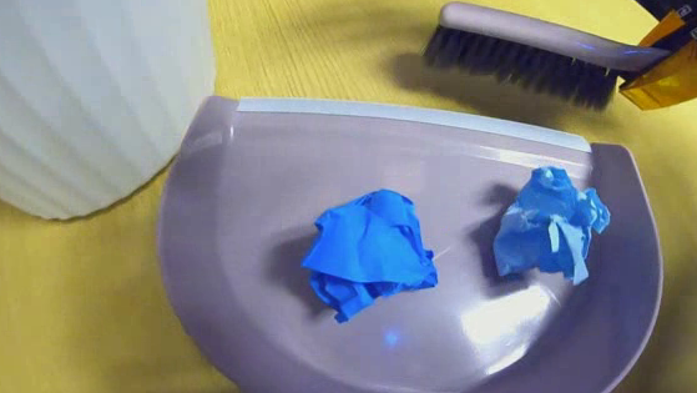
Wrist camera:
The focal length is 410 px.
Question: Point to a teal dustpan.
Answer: Teal dustpan not visible.

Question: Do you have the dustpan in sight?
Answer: Yes.

